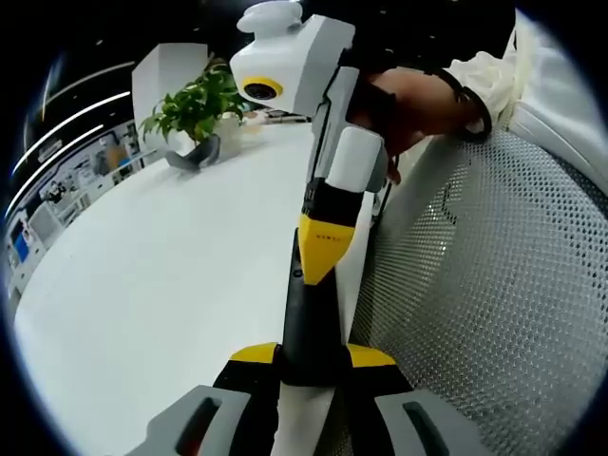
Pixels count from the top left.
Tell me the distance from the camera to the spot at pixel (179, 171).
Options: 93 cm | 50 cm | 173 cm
50 cm
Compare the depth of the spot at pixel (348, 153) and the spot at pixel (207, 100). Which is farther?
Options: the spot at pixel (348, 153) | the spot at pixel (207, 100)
the spot at pixel (207, 100)
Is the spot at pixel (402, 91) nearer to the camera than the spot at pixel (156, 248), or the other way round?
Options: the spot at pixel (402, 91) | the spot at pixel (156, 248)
the spot at pixel (402, 91)
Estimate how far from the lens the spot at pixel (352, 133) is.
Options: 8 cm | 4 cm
8 cm
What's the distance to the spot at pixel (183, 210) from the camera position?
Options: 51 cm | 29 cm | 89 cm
29 cm
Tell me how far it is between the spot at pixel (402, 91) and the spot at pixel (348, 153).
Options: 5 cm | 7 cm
7 cm
